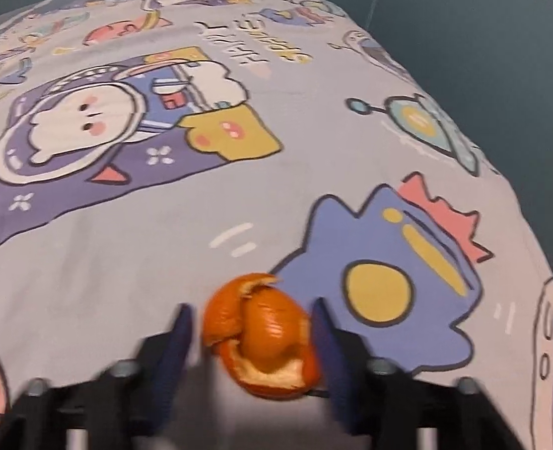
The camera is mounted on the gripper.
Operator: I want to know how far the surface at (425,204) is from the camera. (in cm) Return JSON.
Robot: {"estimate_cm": 22.2}
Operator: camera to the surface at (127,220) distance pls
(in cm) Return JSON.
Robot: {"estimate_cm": 17.3}
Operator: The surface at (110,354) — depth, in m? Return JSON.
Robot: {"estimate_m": 0.119}
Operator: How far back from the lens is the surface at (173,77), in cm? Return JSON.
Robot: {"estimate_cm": 29.0}
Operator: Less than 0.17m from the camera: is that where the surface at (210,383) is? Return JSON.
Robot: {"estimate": true}
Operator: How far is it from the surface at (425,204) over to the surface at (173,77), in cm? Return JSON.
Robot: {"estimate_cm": 27.7}
